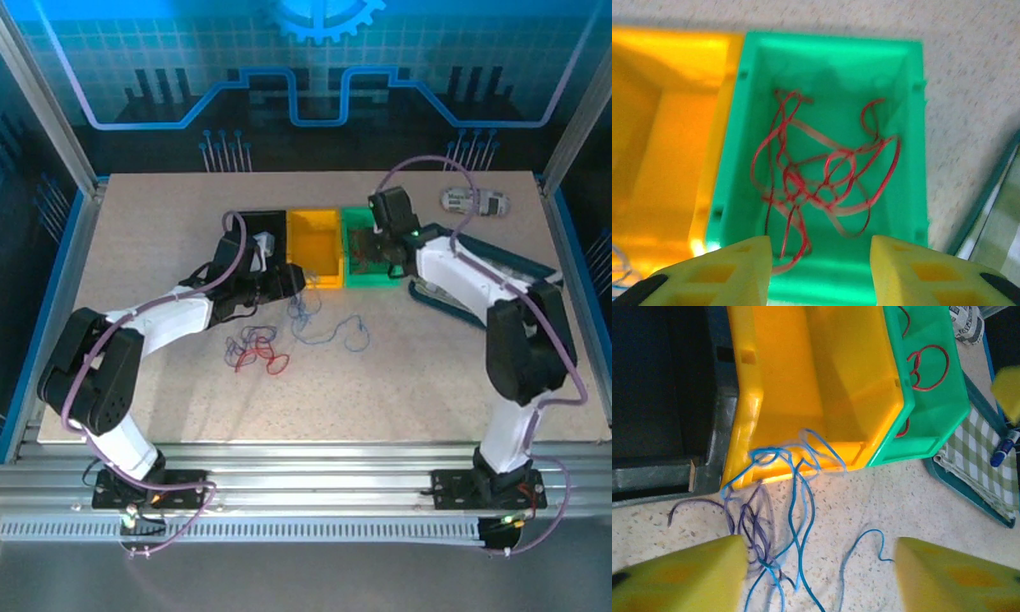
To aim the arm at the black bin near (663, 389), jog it 10.0 cm to the left and 4.1 cm up.
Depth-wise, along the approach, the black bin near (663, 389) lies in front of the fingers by 8.9 cm.
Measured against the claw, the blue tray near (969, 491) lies right.
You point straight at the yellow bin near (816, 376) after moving 0.4 cm to the left and 3.5 cm up.
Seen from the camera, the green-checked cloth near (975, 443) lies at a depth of 42.5 cm.
